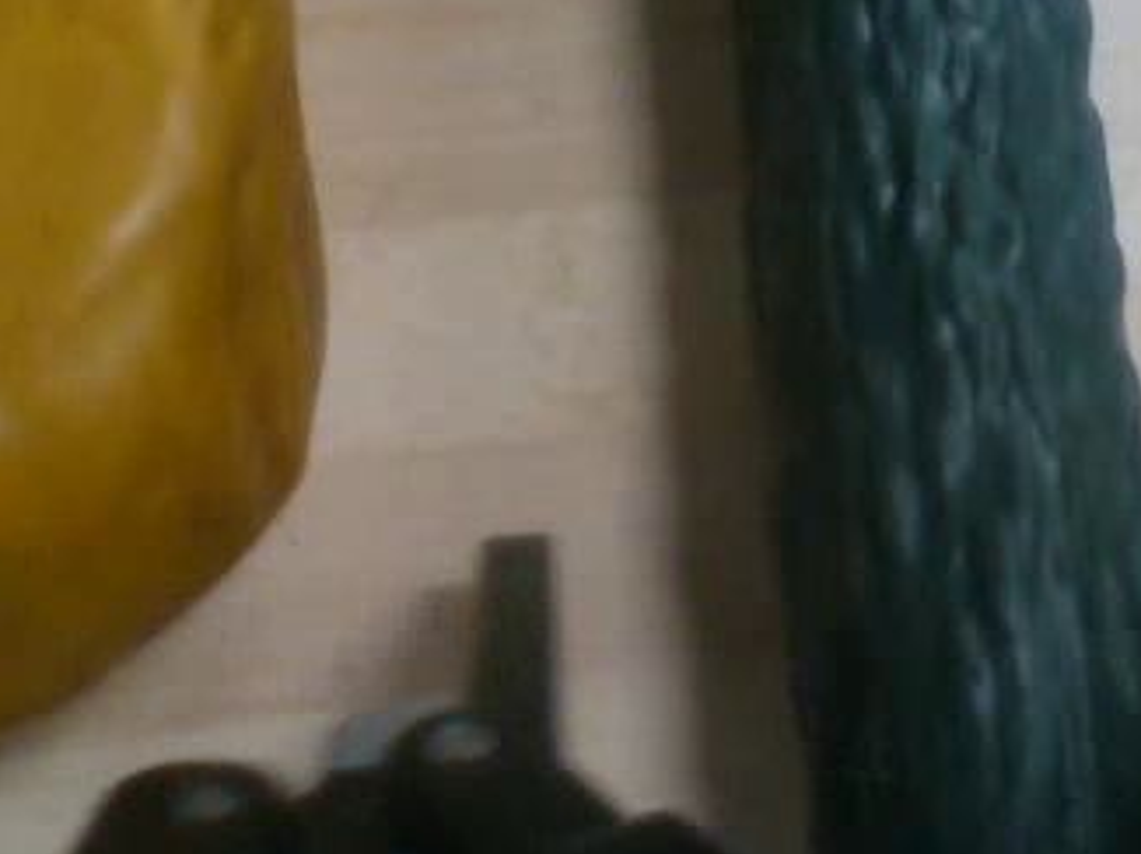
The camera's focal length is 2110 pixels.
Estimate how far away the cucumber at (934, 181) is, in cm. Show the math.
True size ≈ 3.3 cm
Edge pixels: (746, 202), (1108, 162)
Size in pixels = √((1108 - 746)² + (202 - 162)²) = 364 px
Depth = focal length · true size / size in pixels = 2110 · 3.3 / 364 = 19.1 cm
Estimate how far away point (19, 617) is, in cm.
16.2
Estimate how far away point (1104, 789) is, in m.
0.174
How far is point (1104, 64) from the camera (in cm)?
23.0
